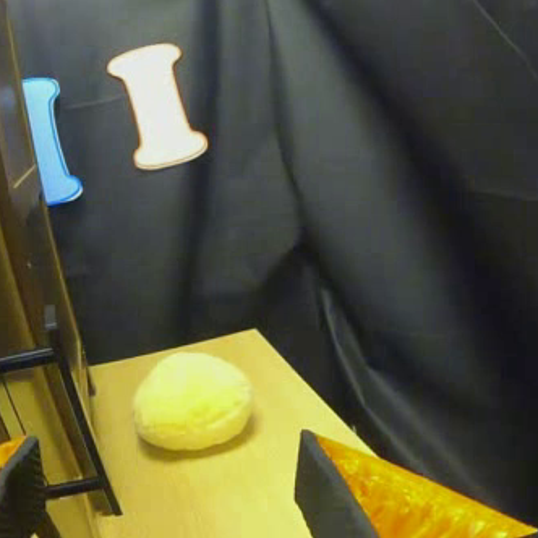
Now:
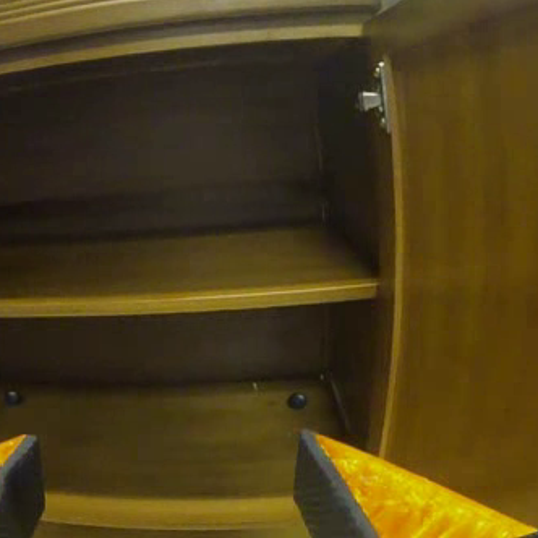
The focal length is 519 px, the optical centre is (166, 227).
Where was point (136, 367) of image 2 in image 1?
out of view
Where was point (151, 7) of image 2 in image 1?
out of view
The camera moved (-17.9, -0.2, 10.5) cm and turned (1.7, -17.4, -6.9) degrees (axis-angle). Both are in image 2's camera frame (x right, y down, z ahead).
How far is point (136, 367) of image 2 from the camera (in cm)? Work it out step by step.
Match in image 1: out of view, so can't triangulate
Depth by eye ≈ 82.6 cm
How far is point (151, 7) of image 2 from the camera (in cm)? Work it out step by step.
Match in image 1: out of view, so can't triangulate
Depth by eye ≈ 34.2 cm
